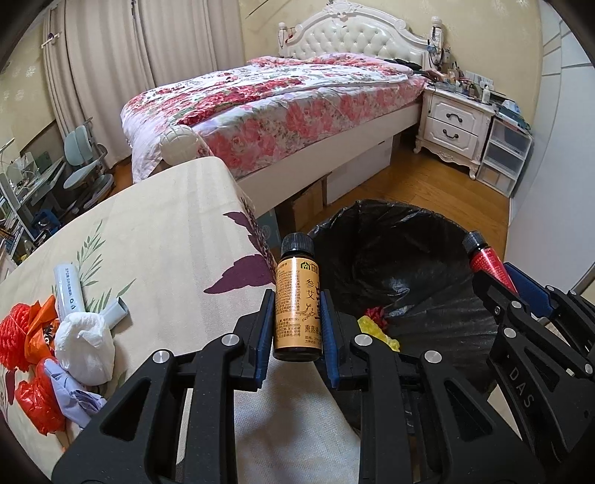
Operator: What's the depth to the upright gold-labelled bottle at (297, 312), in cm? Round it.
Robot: 10 cm
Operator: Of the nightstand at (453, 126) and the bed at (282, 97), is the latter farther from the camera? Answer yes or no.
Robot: no
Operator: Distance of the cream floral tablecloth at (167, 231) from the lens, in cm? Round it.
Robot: 19 cm
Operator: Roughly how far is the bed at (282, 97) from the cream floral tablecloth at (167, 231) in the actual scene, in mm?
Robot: 605 mm
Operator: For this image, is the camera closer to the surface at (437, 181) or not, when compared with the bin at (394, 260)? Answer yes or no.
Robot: no
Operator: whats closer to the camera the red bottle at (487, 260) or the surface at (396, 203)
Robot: the red bottle at (487, 260)
